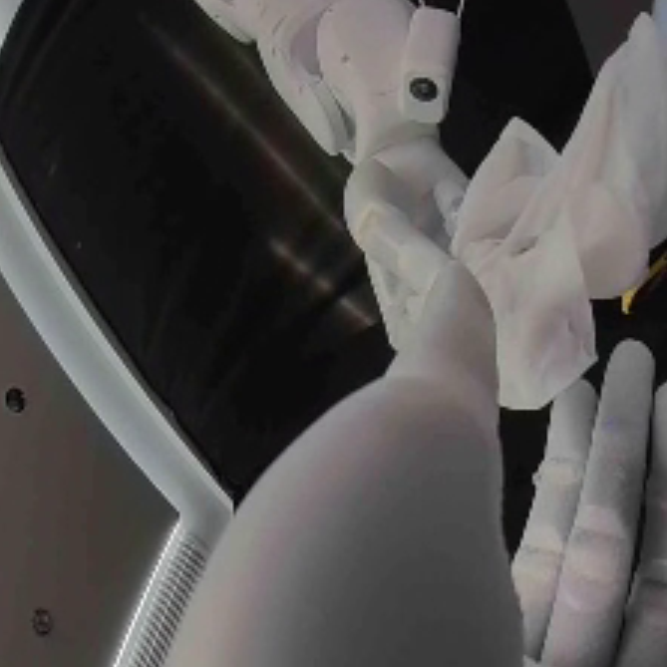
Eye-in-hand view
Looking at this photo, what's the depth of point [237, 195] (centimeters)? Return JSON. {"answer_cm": 127}
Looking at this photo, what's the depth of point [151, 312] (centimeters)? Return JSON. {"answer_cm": 145}
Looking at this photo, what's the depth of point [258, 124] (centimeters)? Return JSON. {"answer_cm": 120}
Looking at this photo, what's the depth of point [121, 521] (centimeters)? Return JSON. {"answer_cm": 122}
